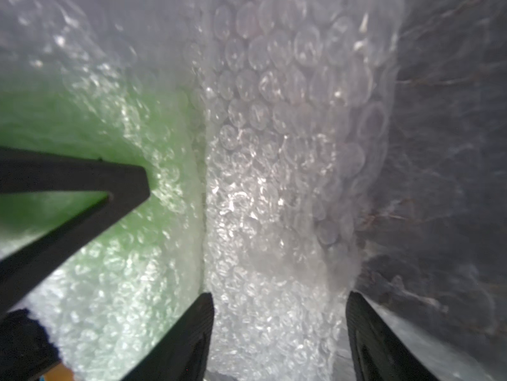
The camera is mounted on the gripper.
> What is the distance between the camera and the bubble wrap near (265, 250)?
about 5.1 in
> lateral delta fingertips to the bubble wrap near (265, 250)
0.3 in left
